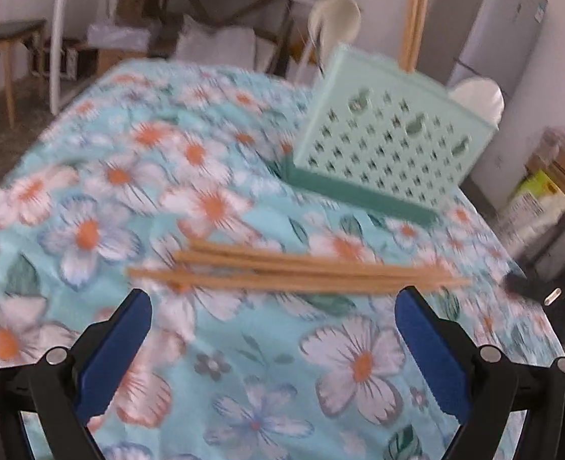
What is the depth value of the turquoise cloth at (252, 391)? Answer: approx. 0.137 meters
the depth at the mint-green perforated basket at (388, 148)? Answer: approx. 0.267 meters
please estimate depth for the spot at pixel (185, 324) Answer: approx. 0.151 meters
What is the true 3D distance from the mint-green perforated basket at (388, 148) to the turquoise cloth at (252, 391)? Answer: approx. 0.230 meters
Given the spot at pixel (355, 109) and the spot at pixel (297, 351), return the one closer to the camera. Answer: the spot at pixel (297, 351)
